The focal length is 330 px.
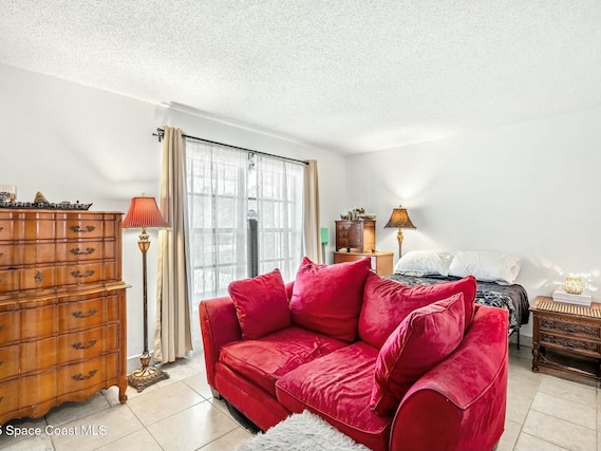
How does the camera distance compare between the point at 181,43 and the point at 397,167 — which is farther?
the point at 397,167

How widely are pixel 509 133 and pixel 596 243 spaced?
141 cm

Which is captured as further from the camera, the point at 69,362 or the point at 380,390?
the point at 69,362

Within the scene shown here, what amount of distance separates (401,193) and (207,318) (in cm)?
331

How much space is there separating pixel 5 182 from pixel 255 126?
231cm

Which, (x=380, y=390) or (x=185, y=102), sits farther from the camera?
(x=185, y=102)

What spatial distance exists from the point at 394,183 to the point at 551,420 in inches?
126

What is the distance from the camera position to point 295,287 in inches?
104

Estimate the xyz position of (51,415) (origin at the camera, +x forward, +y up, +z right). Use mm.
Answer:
(2180, -1271, -1666)

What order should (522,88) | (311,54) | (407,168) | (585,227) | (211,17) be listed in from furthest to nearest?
(407,168) > (585,227) > (522,88) > (311,54) > (211,17)

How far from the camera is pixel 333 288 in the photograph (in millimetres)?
2376

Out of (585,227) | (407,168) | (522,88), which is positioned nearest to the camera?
(522,88)

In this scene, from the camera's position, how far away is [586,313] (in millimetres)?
2701

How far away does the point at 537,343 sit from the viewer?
2.83 m

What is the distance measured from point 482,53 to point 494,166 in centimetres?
198

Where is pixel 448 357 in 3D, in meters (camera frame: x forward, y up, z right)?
(1.44, -0.58, 0.65)

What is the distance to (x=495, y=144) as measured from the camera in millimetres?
3770

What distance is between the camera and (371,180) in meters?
4.97

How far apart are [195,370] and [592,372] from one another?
336cm

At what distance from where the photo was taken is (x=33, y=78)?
2.48 meters

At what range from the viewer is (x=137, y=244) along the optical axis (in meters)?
2.92

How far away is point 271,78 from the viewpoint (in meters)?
2.57

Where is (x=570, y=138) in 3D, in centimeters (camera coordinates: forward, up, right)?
(330, 88, 274)
